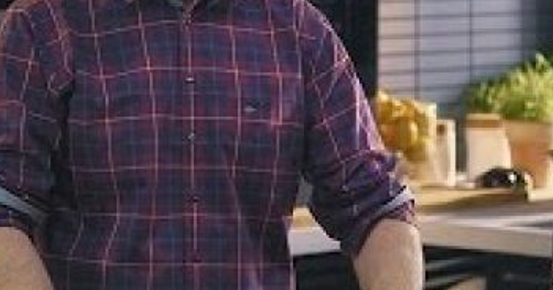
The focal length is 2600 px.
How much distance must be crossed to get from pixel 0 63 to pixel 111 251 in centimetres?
30

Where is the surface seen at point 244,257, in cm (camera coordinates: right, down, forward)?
(-4, 16, 365)

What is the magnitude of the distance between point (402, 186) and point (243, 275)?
0.84 feet

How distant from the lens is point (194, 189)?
360cm

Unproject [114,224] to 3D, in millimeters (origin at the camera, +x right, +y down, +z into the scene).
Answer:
(-225, 110, 3604)

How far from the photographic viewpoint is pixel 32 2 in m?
3.59

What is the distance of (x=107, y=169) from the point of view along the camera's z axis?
3581 mm

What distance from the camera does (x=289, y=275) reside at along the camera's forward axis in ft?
12.2

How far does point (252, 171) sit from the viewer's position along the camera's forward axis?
11.9ft

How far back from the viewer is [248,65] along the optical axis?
3.64m

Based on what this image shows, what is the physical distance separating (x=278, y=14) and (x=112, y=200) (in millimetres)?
357

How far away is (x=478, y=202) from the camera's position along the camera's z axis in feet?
19.8

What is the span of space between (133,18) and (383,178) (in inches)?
16.4

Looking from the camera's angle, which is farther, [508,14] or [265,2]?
[508,14]

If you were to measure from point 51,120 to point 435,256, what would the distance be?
2354 millimetres

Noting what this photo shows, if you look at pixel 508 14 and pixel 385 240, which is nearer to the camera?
pixel 385 240

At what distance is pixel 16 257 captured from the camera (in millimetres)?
3409

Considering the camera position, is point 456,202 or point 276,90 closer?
point 276,90

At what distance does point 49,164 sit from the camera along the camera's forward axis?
3.56 m

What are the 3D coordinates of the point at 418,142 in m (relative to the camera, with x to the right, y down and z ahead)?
(0.33, -0.01, 6.15)

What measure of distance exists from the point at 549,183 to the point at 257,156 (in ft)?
9.53
